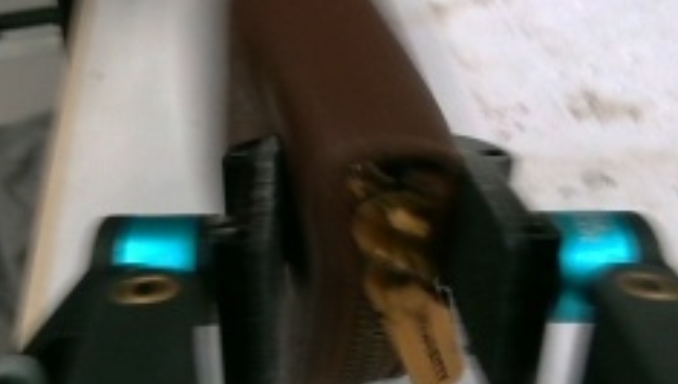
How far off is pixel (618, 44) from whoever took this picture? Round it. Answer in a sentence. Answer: Pixel (618, 44) is at a depth of 22 cm.
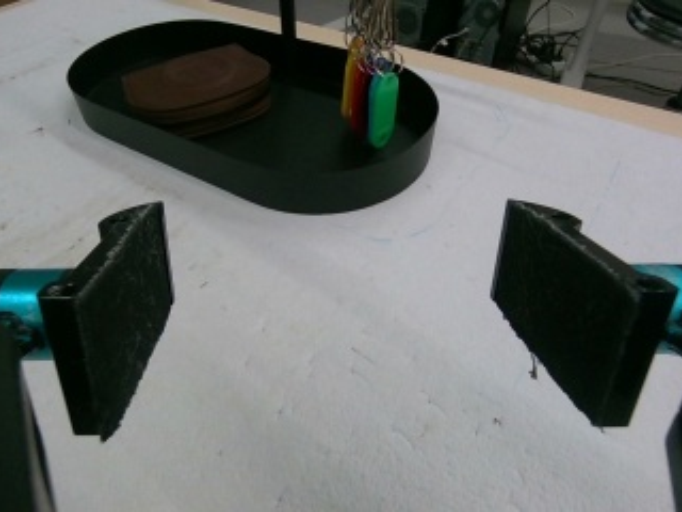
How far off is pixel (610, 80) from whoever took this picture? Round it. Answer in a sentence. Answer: Pixel (610, 80) is at a depth of 174 cm.
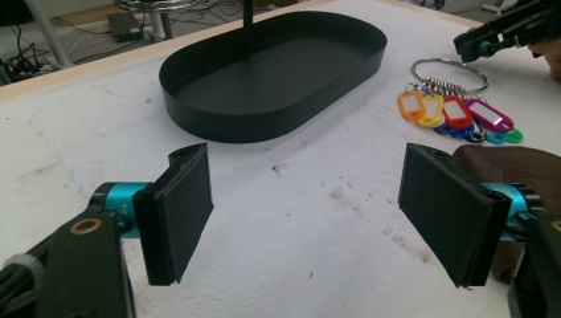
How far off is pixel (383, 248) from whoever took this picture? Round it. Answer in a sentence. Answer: Pixel (383, 248) is at a depth of 18 cm.
